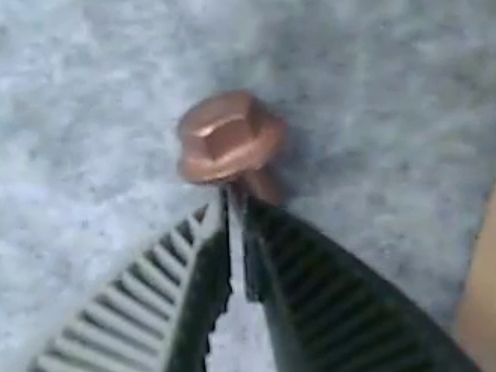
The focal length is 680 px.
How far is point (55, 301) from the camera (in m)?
0.137
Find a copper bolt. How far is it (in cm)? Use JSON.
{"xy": [231, 139], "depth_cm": 11.0}
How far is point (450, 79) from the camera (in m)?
0.128
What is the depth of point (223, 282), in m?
0.115
